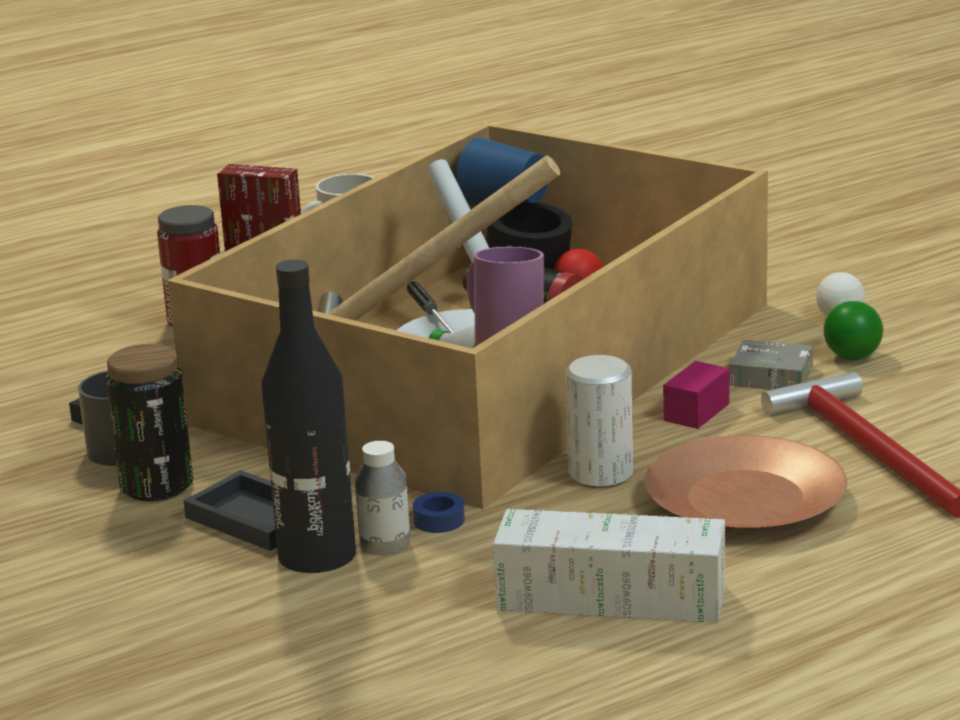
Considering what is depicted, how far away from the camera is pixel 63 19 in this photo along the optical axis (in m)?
4.009

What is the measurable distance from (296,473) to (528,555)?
23.6cm

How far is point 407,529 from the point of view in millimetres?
2140

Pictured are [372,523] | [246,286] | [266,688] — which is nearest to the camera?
[266,688]

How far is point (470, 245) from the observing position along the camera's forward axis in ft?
8.254

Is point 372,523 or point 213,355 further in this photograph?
point 213,355

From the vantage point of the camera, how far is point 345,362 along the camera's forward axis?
224.6 centimetres

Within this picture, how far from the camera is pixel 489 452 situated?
219.9 centimetres

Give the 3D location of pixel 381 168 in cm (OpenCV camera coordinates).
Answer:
(-14.2, -27.5, 317.4)

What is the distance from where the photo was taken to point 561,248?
2.680 m

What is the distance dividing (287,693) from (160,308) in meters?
0.916

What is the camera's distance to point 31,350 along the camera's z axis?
2630 millimetres

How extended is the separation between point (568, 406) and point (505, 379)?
0.244ft

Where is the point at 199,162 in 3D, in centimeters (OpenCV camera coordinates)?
(-41.1, -28.9, 323.7)

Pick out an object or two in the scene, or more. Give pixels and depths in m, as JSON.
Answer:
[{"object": "bottle", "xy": [306, 437], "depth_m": 2.049}, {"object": "mug", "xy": [503, 288], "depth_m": 2.278}]

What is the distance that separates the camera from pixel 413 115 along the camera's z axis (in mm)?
3394

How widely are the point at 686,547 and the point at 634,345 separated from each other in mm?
463

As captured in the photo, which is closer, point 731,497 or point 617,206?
point 731,497
